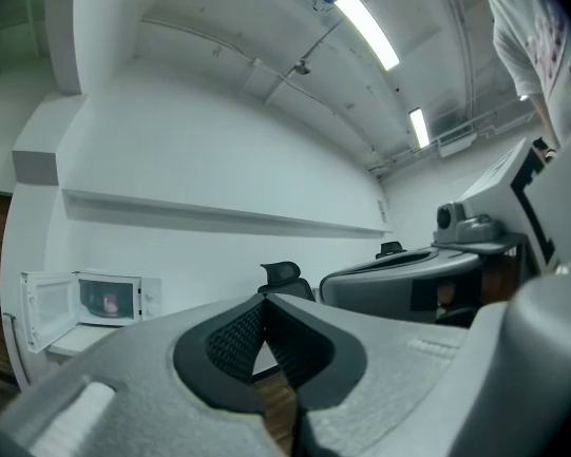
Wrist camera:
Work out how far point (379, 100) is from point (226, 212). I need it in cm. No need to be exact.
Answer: 315 cm
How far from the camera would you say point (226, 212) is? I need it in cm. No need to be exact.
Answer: 124 cm
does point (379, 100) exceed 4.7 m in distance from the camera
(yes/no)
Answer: no
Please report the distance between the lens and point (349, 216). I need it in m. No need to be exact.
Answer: 2.45 m
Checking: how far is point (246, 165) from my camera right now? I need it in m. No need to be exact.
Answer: 1.36 m
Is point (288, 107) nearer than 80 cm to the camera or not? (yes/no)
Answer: no
